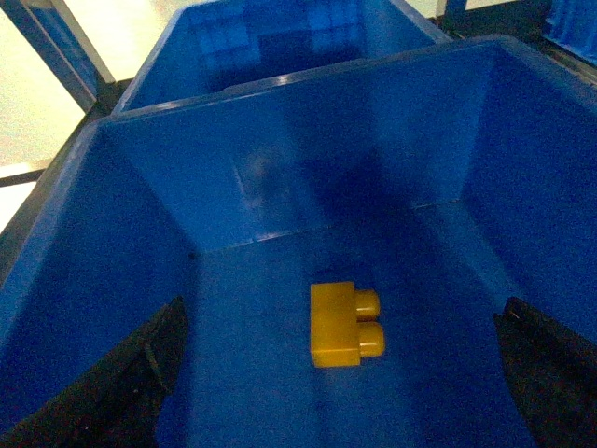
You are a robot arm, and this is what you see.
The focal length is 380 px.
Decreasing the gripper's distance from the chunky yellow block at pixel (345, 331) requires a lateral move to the right.
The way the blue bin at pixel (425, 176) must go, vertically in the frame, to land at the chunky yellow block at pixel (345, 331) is down.
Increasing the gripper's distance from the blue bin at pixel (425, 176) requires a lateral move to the left.
